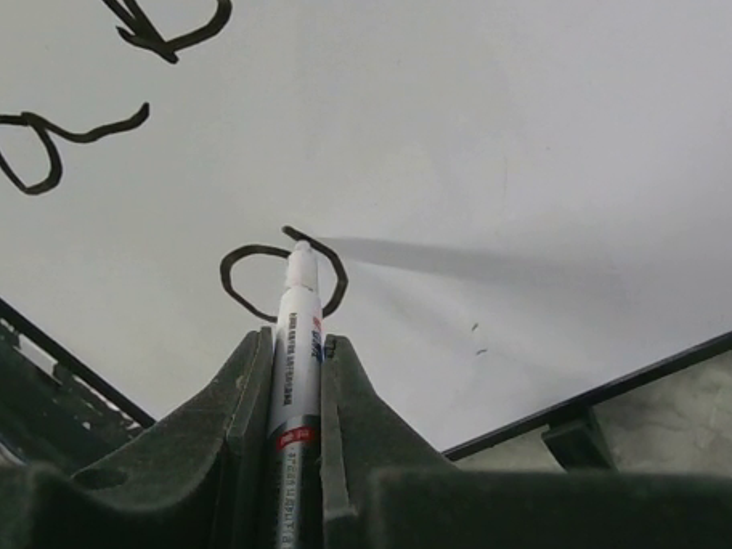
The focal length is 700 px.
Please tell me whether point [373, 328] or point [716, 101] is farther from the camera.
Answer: point [373, 328]
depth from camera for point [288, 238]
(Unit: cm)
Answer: 19.3cm
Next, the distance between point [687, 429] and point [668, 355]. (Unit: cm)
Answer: 3.6cm
